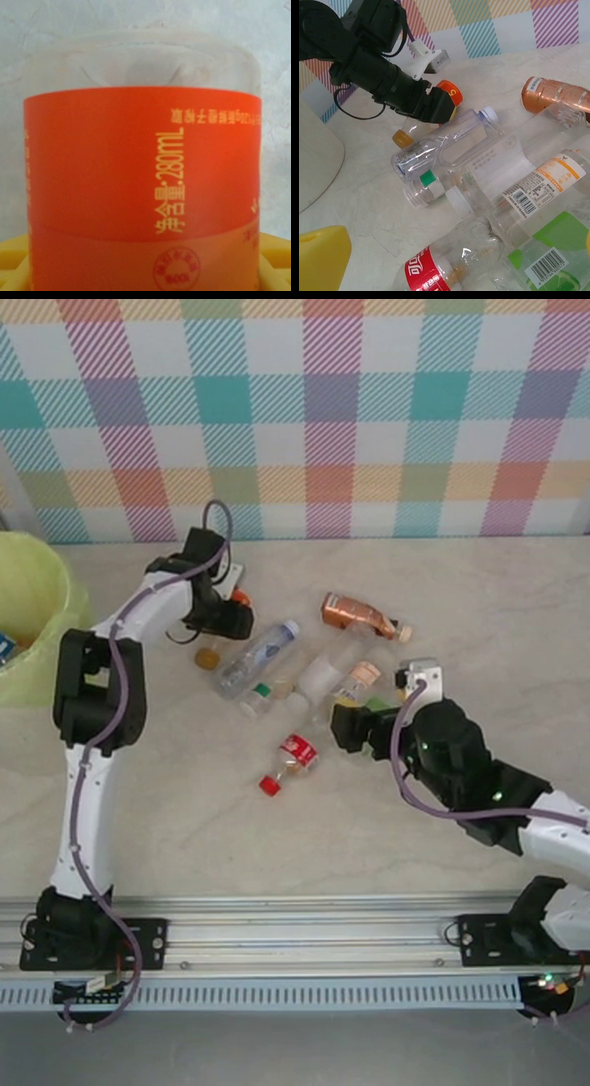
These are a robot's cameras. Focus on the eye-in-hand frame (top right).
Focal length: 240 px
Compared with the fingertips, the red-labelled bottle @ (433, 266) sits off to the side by 1.2 inches to the left.
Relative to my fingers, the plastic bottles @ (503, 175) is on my right.
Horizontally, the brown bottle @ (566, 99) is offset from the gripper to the right.
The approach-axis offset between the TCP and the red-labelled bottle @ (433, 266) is 3.4 inches.
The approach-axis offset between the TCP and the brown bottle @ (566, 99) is 9.9 inches.
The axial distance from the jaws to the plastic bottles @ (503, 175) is 8.0 inches.
